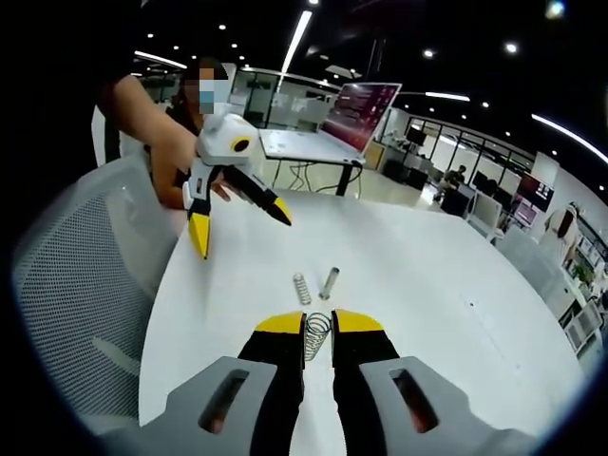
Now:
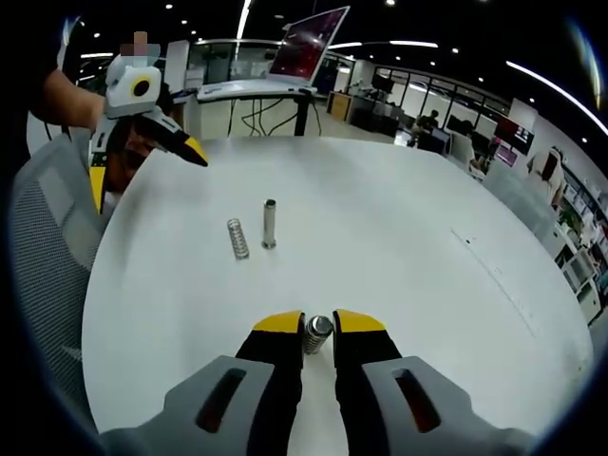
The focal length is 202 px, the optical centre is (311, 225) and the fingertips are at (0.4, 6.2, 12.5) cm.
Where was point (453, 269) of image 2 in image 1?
[455, 327]
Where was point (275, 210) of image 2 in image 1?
[337, 275]
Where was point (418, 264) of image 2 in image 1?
[429, 322]
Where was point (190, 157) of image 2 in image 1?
[277, 215]
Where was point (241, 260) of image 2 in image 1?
[305, 306]
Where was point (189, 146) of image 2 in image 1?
[277, 206]
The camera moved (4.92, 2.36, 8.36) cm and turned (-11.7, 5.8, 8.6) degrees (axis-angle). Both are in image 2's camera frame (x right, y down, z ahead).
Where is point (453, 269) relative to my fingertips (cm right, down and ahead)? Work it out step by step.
In image 1: (455, 327)
Lens distortion: too large to triangulate
Depth by eye ≈ 23.9 cm
Right of the camera ≈ 20.9 cm
Down from the camera ≈ 6.5 cm
From the fingertips = (right, down, depth) - fingertips = (20.9, 6.5, 23.9) - (0.4, 6.2, 12.5) = (20.5, 0.3, 11.4) cm
Between the fingers? no
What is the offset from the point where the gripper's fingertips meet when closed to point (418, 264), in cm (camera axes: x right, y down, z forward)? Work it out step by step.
In image 1: (429, 322)
Lens distortion: too large to triangulate
Depth by eye ≈ 23.9 cm
Right of the camera ≈ 14.2 cm
Down from the camera ≈ 5.3 cm
From the fingertips = (right, down, depth) - fingertips = (14.2, 5.3, 23.9) - (0.4, 6.2, 12.5) = (13.8, -0.9, 11.4) cm
Between the fingers? no
